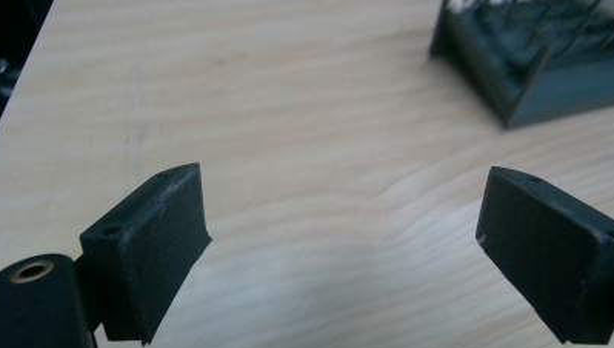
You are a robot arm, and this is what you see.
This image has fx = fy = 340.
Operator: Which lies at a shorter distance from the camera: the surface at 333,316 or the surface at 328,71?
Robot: the surface at 333,316
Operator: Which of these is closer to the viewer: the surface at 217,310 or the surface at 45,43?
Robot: the surface at 217,310
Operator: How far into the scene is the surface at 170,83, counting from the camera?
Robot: about 240 millimetres
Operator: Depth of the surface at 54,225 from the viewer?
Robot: about 163 millimetres
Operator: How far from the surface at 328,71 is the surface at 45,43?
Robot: about 235 millimetres
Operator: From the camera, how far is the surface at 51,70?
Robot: about 250 millimetres
